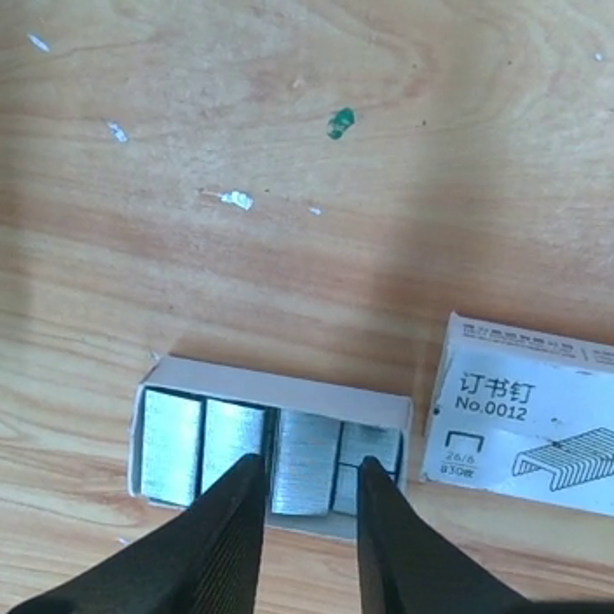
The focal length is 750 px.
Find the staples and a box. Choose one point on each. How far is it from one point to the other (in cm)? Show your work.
Staples: at (206, 449), depth ≈ 15.5 cm
Box: at (583, 419), depth ≈ 13.7 cm
Difference across the image ≈ 7.2 cm
Depth difference = 15.5 - 13.7 = 1.8 cm
Straight-line distance = sqrt(difference across the image^2 + depth difference^2) = sqrt(7.2^2 + 1.8^2) = 7.4 cm
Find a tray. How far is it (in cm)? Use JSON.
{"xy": [278, 379], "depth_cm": 16.0}
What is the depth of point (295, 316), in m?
0.16
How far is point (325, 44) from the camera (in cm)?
13.3
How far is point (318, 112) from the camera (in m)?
0.14
